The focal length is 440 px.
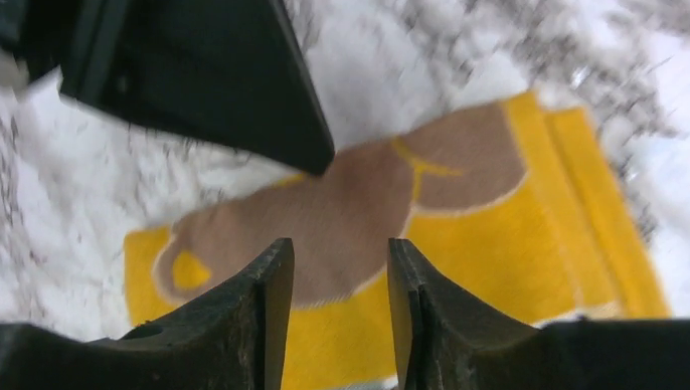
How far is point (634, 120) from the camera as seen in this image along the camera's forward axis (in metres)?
0.211

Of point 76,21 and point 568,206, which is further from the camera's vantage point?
point 568,206

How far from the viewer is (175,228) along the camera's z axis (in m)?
0.239

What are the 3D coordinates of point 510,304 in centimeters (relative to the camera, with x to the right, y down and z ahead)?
(7.8, 5.1, 20.1)

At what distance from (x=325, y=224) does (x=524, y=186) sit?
99 millimetres

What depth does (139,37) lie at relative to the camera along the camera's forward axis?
0.119 metres

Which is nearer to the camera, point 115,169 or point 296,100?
point 296,100

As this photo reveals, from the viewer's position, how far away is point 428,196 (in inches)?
8.36

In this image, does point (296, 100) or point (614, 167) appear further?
point (614, 167)

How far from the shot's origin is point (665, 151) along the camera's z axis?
20.6cm

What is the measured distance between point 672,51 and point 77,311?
36.2 centimetres

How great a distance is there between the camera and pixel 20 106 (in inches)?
11.66

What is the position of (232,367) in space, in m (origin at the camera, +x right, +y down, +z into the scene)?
(-0.019, 0.029, 0.074)

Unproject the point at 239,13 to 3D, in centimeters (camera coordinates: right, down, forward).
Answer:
(-3.0, -5.1, 12.3)

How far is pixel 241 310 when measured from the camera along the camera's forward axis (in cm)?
8.6

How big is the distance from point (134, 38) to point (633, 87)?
0.732 ft

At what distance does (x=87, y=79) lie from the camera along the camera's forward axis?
0.119 metres

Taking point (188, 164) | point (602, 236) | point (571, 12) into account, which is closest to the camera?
point (602, 236)

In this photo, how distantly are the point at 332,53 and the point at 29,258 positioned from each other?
0.231m

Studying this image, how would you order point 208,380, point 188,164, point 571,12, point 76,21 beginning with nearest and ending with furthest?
point 208,380 → point 76,21 → point 571,12 → point 188,164

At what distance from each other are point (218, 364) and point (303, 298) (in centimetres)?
15.7

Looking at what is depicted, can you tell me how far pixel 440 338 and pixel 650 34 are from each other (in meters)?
0.227

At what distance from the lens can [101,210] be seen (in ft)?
0.898
